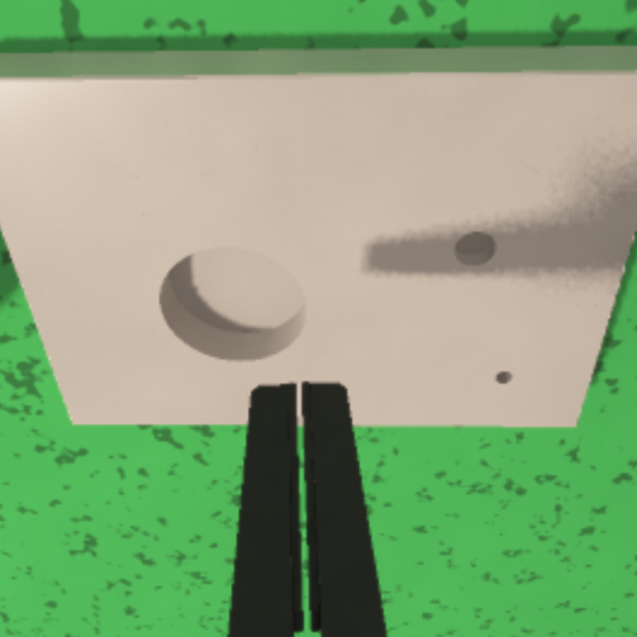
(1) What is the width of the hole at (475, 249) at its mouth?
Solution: 0.9 cm
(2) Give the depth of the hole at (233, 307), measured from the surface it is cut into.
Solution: 1.0 cm
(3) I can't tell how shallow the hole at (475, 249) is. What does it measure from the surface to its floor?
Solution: 0.4 cm
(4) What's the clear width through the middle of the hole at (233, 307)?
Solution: 3.3 cm
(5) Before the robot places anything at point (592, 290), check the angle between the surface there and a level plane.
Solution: 0°
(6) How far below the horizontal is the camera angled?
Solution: 49°
